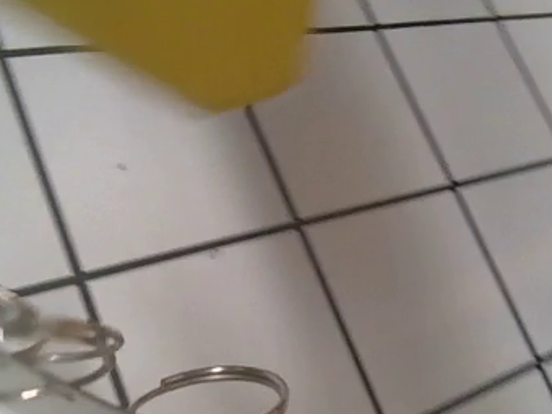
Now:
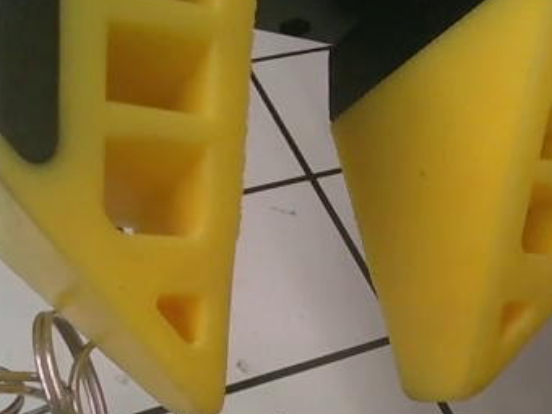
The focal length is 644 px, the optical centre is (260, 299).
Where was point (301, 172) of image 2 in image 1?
out of view
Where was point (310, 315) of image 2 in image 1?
out of view
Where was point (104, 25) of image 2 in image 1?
out of view
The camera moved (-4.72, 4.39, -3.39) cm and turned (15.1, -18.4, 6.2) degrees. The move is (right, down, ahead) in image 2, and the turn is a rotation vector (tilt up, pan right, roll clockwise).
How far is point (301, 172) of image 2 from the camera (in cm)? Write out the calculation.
Same point in image 1: out of view, so can't triangulate
Depth by eye ≈ 32.7 cm
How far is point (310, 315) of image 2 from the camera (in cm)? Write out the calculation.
Same point in image 1: out of view, so can't triangulate
Depth by eye ≈ 27.7 cm
